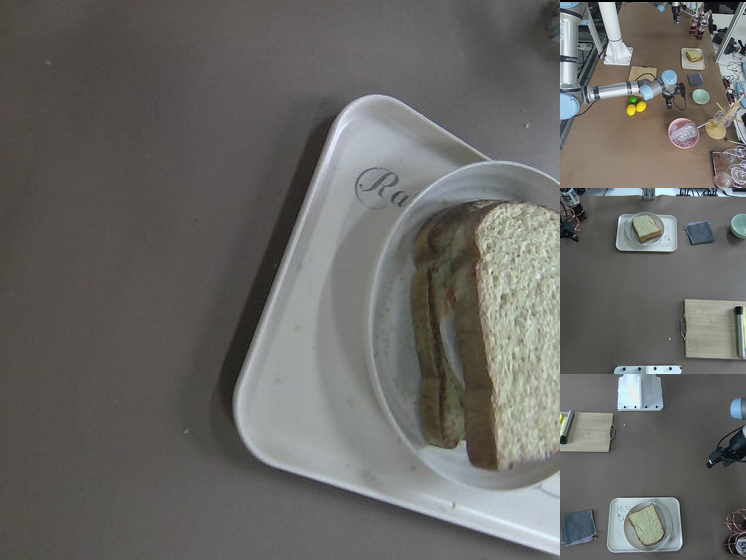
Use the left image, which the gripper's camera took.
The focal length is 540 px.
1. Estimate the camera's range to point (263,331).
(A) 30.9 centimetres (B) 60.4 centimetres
A
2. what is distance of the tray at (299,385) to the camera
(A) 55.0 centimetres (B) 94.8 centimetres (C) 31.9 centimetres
C
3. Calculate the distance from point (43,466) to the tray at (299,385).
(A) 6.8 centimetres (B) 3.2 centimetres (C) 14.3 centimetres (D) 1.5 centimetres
C
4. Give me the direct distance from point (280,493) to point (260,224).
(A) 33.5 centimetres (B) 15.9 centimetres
B
